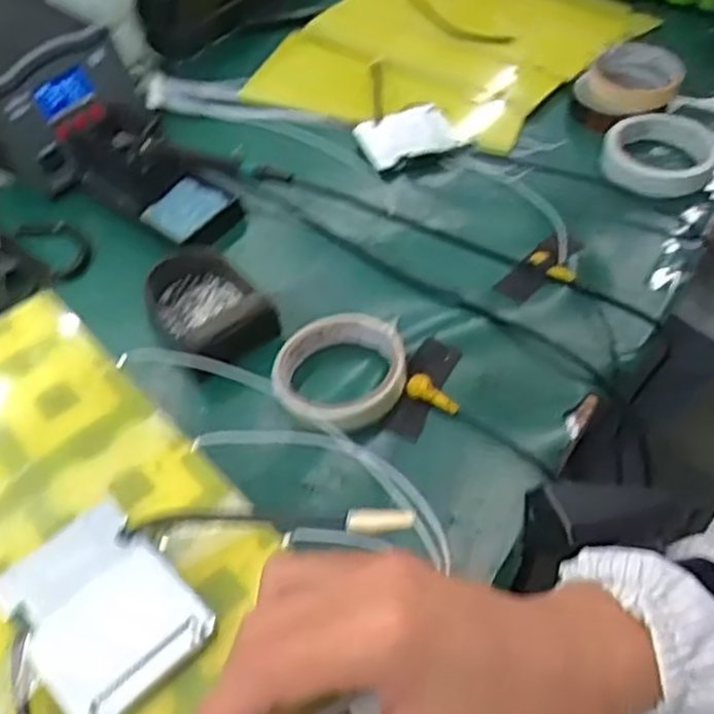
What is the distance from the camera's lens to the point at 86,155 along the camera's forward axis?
26.87 inches

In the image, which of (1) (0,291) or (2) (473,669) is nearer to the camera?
(2) (473,669)

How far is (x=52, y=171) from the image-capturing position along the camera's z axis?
2.242 ft

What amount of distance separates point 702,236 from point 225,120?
0.446 meters

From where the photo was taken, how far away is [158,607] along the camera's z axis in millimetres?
307

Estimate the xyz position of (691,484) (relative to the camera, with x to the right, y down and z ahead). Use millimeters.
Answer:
(602, 229, 1413)

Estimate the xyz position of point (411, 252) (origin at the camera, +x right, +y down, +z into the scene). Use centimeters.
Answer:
(4.3, -8.4, 63.6)

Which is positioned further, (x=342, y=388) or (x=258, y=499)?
(x=342, y=388)

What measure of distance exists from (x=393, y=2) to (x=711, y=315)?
48.7cm

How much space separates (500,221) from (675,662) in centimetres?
45.2

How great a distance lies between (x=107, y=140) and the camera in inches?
25.83

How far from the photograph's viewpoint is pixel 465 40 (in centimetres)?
83.0

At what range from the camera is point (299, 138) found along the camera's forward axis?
0.744 metres

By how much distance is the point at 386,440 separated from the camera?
531 mm

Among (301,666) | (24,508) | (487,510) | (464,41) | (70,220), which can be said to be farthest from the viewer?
(464,41)

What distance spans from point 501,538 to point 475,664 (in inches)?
9.19

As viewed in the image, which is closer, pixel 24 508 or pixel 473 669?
pixel 473 669

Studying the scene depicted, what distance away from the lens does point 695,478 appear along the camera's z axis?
1411mm

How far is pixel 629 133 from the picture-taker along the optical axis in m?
0.720

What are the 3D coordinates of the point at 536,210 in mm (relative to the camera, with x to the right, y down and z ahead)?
(151, -123, 665)

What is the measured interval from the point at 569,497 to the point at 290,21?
717 millimetres

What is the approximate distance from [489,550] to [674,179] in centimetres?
37.8

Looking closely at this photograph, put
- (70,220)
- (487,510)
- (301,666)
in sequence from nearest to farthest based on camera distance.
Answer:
(301,666) < (487,510) < (70,220)
